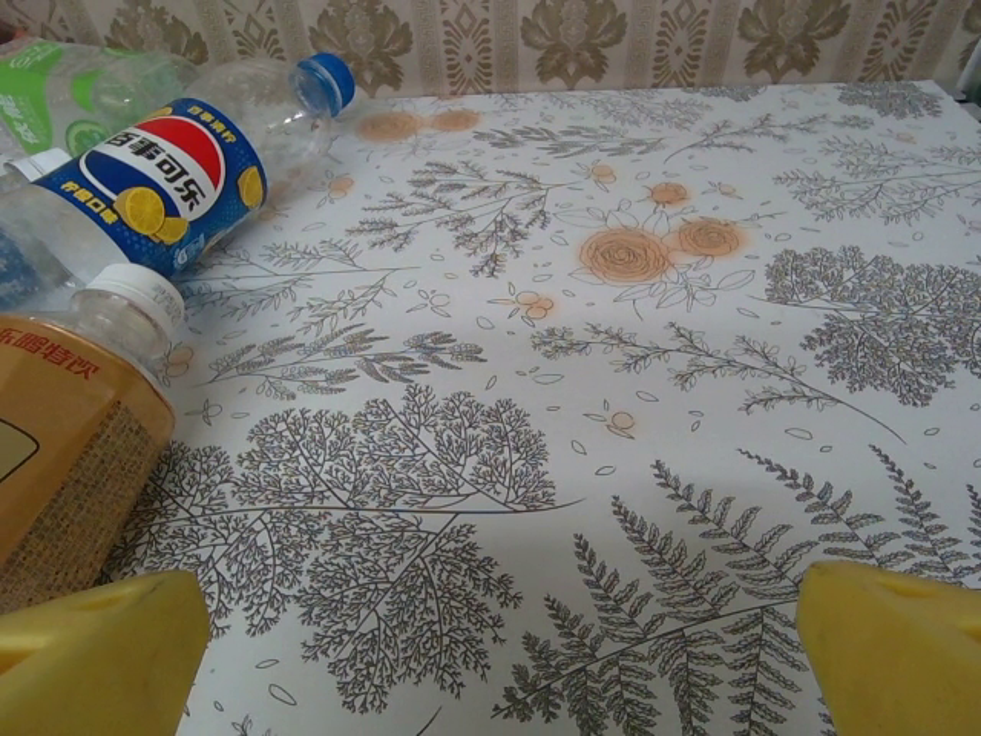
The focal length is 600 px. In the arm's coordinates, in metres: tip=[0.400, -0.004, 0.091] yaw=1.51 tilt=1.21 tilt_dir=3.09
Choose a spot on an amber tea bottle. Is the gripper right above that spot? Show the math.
Amber tea bottle: pixel (62, 445)
Going straight down, the gripper lands at: (515, 722)
Offset right in the picture ≈ -0.113 m
Offset up in the picture ≈ 0.054 m
Picture right, in the arm's axes = (cos(yaw), sin(yaw)) = (cos(1.51), sin(1.51)) = (0.061, 0.998)
Picture up, in the arm's axes = (-sin(yaw), cos(yaw)) = (-0.998, 0.061)
Move = offset right · picture right + offset up · picture up = -0.113 · (0.061, 0.998) + 0.054 · (-0.998, 0.061) = (-0.061, -0.109) m
New position = tip + move = (0.400, -0.004) + (-0.061, -0.109) = (0.339, -0.113) m
Distance to move = √((-0.061)² + (-0.109)²) = 0.125 m
Lined up (within 0.02 m)? 0.125 ≥ 0.02, so no
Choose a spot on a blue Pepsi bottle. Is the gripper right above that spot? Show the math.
Blue Pepsi bottle: pixel (169, 178)
Going straight down, the gripper lands at: (515, 722)
Offset right in the picture ≈ -0.128 m
Offset up in the picture ≈ 0.181 m
Picture right, in the arm's axes = (cos(yaw), sin(yaw)) = (cos(1.51), sin(1.51)) = (0.061, 0.998)
Picture up, in the arm's axes = (-sin(yaw), cos(yaw)) = (-0.998, 0.061)
Move = offset right · picture right + offset up · picture up = -0.128 · (0.061, 0.998) + 0.181 · (-0.998, 0.061) = (-0.188, -0.117) m
New position = tip + move = (0.400, -0.004) + (-0.188, -0.117) = (0.212, -0.121) m
Distance to move = √((-0.188)² + (-0.117)²) = 0.221 m
Lined up (within 0.02 m)? 0.221 ≥ 0.02, so no
